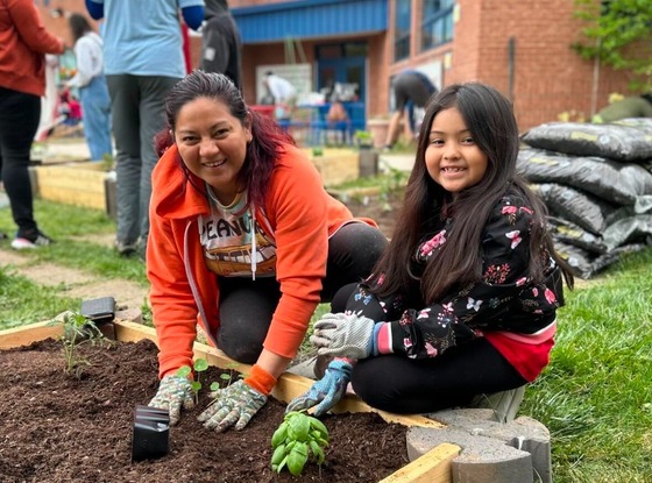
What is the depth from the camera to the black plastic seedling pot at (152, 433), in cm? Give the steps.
Opposite edges: (142, 405), (139, 461)
Physical size across the line of sight ≈ 14.3 cm
Size in pixels = sqrt((142 - 139)^2 + (461 - 405)^2) = 56 px
Focal length ≈ 700 px
Distance = focal length * physical size / size in pixels = 700 * 14.3 / 56 = 178.8 cm
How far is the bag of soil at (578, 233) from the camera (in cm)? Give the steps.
Opposite edges: (550, 226), (607, 246)
Physical size across the line of sight ≈ 36.0 cm
Size in pixels = sqrt((607 - 550)^2 + (246 - 226)^2) = 60 px
Distance = focal length * physical size / size in pixels = 700 * 36.0 / 60 = 420.0 cm
